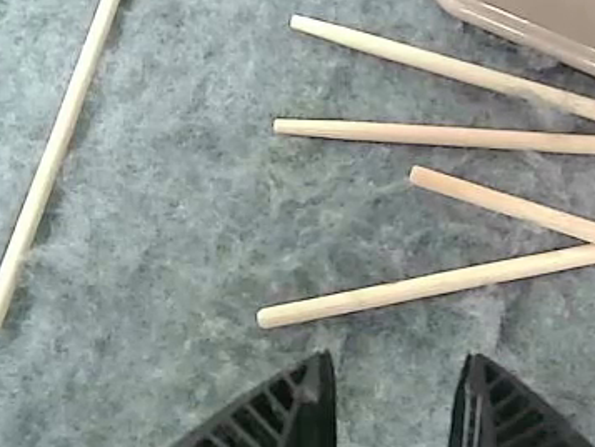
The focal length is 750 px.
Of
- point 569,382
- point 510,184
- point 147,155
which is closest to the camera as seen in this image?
point 569,382

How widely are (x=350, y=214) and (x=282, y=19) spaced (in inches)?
3.03

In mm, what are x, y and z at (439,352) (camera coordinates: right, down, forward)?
(38, 35, 198)

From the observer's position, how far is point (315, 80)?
24.4 centimetres

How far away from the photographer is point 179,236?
0.23 m

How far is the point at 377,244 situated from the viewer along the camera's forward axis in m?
0.21

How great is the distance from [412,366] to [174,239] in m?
0.08

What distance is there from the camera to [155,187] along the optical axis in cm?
23.8

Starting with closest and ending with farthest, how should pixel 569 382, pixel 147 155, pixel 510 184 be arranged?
pixel 569 382
pixel 510 184
pixel 147 155

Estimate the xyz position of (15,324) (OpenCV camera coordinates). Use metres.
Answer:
(-0.080, 0.029, 0.228)

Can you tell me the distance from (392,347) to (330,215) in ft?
0.15

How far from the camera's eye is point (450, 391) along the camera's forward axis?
19.3cm

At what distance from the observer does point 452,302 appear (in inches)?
8.02

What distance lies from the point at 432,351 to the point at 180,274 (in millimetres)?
77

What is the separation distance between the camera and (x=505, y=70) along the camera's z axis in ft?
0.76

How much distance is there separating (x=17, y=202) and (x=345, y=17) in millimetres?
119

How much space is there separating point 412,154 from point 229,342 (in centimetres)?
7.8

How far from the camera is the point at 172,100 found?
251mm

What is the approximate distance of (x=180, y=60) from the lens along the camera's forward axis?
0.26 m

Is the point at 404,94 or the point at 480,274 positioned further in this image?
the point at 404,94

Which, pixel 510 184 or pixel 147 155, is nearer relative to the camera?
pixel 510 184

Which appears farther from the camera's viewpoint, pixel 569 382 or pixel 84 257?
pixel 84 257

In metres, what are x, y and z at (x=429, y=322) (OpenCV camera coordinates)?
(0.036, 0.027, 0.203)
